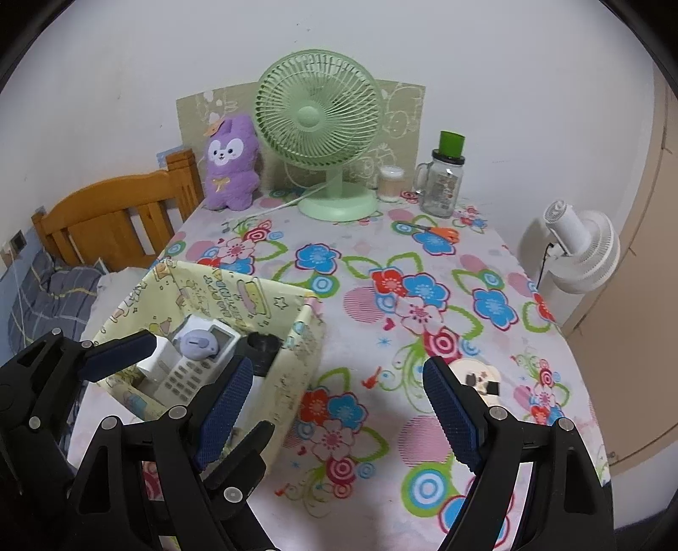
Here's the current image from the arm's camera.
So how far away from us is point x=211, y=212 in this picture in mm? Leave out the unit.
542
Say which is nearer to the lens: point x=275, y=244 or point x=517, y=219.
point x=275, y=244
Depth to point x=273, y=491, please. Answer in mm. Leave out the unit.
177
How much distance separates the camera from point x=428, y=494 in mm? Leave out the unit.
173
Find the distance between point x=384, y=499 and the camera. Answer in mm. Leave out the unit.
174
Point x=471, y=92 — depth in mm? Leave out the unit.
426
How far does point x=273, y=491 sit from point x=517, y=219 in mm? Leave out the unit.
900
